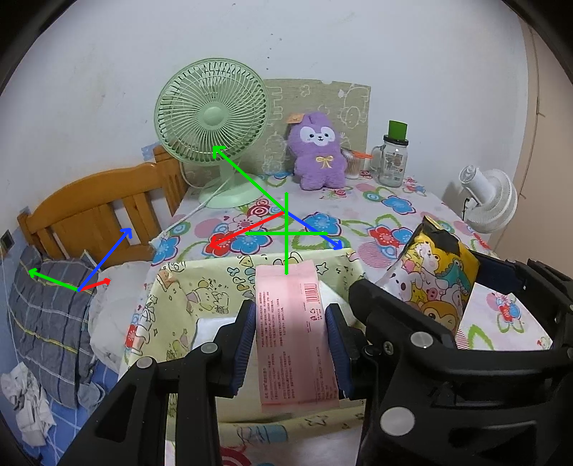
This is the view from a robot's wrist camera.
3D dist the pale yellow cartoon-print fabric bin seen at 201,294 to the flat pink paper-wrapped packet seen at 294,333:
149 mm
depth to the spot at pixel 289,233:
402 mm
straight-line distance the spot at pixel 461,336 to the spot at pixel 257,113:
498 mm
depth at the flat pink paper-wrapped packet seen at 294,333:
111 mm
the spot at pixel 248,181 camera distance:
540 mm
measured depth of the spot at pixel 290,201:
494 mm
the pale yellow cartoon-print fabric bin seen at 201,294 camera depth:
224 mm
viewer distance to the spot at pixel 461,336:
218 mm
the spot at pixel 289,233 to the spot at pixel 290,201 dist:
122 mm
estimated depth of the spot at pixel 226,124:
334 mm
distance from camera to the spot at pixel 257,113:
353 mm
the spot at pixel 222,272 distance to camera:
208 mm
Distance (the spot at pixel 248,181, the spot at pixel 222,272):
389 mm
